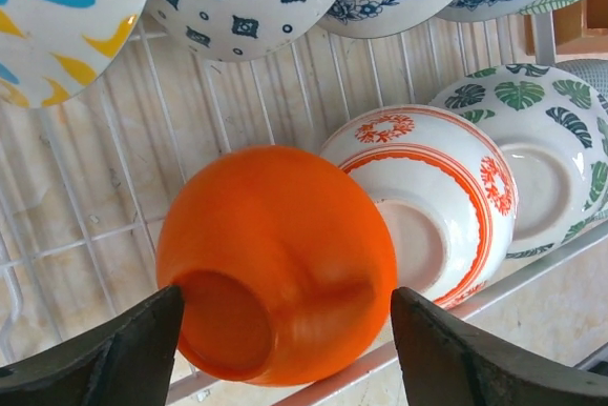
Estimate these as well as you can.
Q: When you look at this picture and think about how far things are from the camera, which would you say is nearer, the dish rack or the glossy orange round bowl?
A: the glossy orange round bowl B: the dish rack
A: A
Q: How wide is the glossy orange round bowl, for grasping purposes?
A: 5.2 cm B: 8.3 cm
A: B
